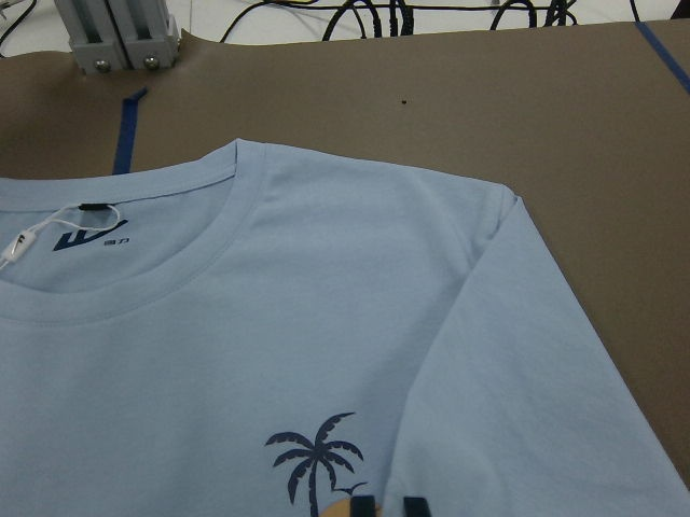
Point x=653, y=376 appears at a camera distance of 240 millimeters.
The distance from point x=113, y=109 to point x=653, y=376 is 355 millimeters.
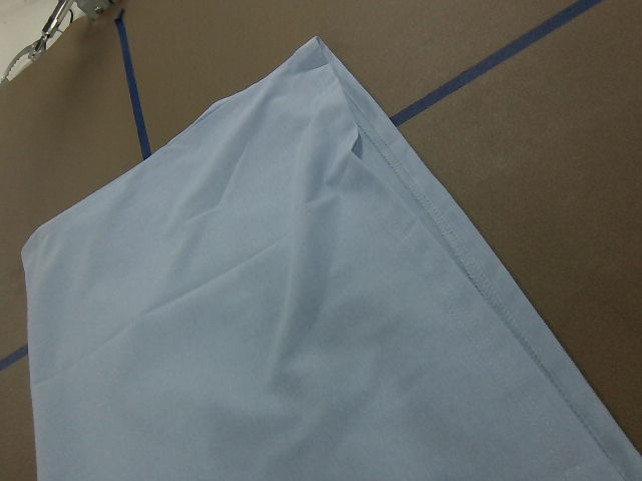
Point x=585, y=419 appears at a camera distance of 221 millimeters.
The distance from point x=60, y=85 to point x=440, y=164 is 485 millimeters.
